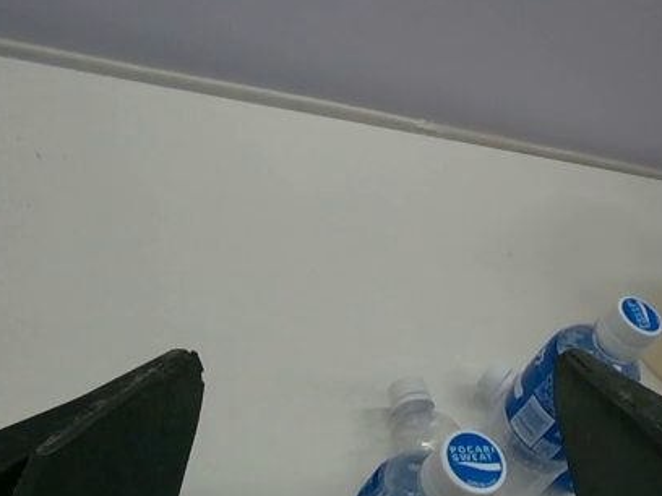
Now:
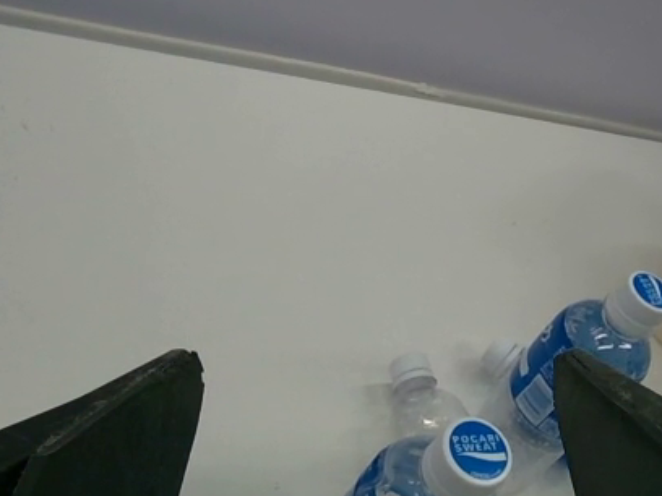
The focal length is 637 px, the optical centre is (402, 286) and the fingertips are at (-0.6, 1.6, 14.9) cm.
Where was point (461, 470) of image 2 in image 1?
[458, 479]
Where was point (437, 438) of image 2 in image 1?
[435, 450]
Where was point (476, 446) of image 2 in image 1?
[472, 456]
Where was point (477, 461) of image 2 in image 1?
[474, 470]
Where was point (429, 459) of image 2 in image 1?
[427, 469]
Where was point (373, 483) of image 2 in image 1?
[374, 494]
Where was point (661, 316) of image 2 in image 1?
[649, 339]
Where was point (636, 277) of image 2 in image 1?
[625, 302]
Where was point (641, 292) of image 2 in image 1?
[630, 316]
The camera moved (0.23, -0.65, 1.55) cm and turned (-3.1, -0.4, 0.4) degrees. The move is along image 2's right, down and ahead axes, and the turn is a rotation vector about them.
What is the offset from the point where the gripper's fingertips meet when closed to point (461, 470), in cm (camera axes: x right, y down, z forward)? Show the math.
In image 1: (458, 479)
Lens distortion: small
Corrected for the turn = (458, 479) rotated by (3.1, 0.4, -0.4) degrees = (463, 442)
Disparity in y = 442 - 470 = -28 px
Pixels from centre = 442 - 286 = 156 px
Depth = (focal length * move down - pixels from centre * move ahead) / disparity = (637 * (-0.65) - 156 * 1.55) / (-28) = (-414.05 - 241.8) / (-28) = -655.85 / (-28) = 23.4 cm
Right of the camera = (x - centre x) * depth / focal length = (461 - 402) * 23.4 / 637 = 2.2 cm
Down from the camera = (y - centre y) * depth / focal length = (470 - 286) * 23.4 / 637 = 6.8 cm
Offset = (right, down, depth) - fingertips = (2.2, 6.8, 23.4) - (-0.6, 1.6, 14.9) = (2.8, 5.2, 8.5) cm
If I closed now, would that point be between the fingertips? no
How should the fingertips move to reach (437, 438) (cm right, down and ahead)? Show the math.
In image 1: (435, 450)
Lens distortion: small
Corrected for the turn = (435, 450) rotated by (3.1, 0.4, -0.4) degrees = (440, 414)
Disparity in y = 414 - 438 = -24 px
Pixels from centre = 414 - 286 = 128 px
Depth = (focal length * move down - pixels from centre * move ahead) / disparity = (637 * (-0.65) - 128 * 1.55) / (-24) = (-414.05 - 198.4) / (-24) = -612.45 / (-24) = 25.5 cm
Right of the camera = (x - centre x) * depth / focal length = (437 - 402) * 25.5 / 637 = 1.4 cm
Down from the camera = (y - centre y) * depth / focal length = (438 - 286) * 25.5 / 637 = 6.1 cm
Offset = (right, down, depth) - fingertips = (1.4, 6.1, 25.5) - (-0.6, 1.6, 14.9) = (2.0, 4.5, 10.6) cm
If I closed now, would that point be between the fingertips? no
